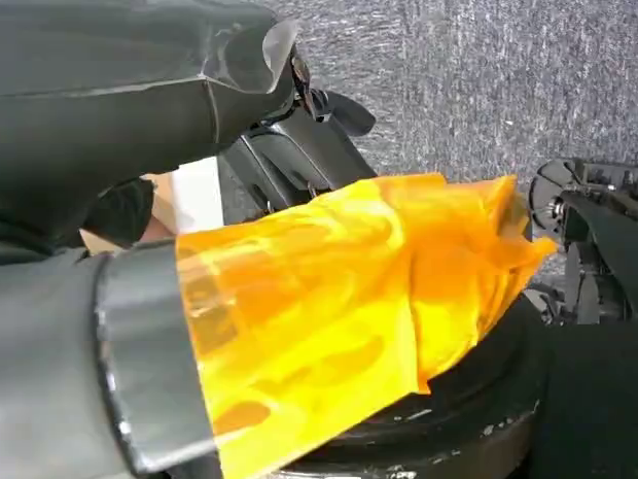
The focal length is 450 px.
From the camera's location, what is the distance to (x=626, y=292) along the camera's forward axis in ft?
0.770

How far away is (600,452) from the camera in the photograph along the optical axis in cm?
12.1

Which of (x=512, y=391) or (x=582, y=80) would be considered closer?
(x=512, y=391)

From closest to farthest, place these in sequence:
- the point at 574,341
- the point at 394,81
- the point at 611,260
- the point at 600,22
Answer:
the point at 574,341 → the point at 611,260 → the point at 600,22 → the point at 394,81

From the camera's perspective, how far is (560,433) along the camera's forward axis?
0.130m

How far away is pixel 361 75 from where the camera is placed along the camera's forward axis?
780mm

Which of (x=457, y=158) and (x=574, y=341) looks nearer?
(x=574, y=341)

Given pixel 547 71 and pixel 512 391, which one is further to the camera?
pixel 547 71

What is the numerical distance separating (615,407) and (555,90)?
0.529 m

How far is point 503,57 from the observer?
0.597 m

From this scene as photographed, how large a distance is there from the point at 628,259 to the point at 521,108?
14.90 inches

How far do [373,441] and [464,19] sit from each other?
678mm

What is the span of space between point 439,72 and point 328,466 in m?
0.688

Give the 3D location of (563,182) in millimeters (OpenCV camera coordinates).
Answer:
(313, -73, 550)

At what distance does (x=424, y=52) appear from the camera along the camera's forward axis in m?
0.684

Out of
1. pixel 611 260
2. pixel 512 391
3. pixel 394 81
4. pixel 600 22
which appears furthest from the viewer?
pixel 394 81

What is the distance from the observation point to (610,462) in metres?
0.118

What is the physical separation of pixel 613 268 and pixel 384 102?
1.840 feet

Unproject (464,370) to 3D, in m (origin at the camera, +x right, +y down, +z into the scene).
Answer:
(0.031, 0.028, 0.093)

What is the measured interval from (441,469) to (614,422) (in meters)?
0.088

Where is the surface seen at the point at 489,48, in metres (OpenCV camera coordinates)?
(0.238, -0.266, 0.608)

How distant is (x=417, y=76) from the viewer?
70.4 centimetres

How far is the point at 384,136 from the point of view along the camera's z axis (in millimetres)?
777
